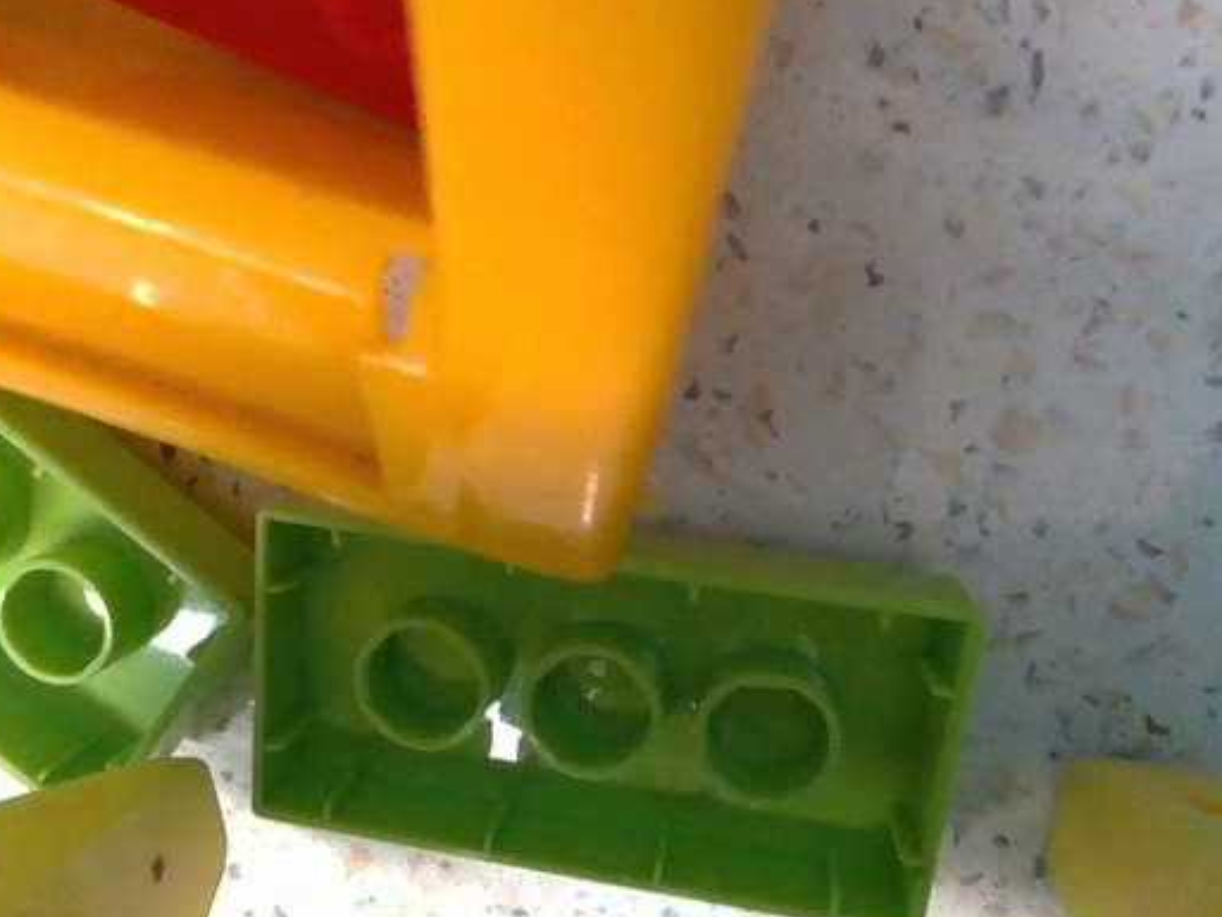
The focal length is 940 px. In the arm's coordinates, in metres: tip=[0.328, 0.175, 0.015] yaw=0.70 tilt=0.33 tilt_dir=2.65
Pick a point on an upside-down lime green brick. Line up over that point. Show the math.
Upside-down lime green brick: pixel (606, 722)
Spot straight below the gripper: (634, 803)
Gap right in the picture ≈ -0.002 m
Gap up in the picture ≈ 0.011 m
Picture right, in the arm's axes = (cos(yaw), sin(yaw)) = (cos(0.70), sin(0.70)) = (0.765, 0.644)
Picture up, in the arm's axes = (-sin(yaw), cos(yaw)) = (-0.644, 0.765)
Move = gap right × picture right + gap up × picture up = -0.002 × (0.765, 0.644) + 0.011 × (-0.644, 0.765) = (-0.009, 0.007) m
Goal = tip + move = (0.328, 0.175) + (-0.009, 0.007) = (0.319, 0.182) m
Distance to move = √((-0.009)² + 0.007²) = 0.011 m
Already lined up (within 0.02 m)? 0.011 < 0.02, so yes
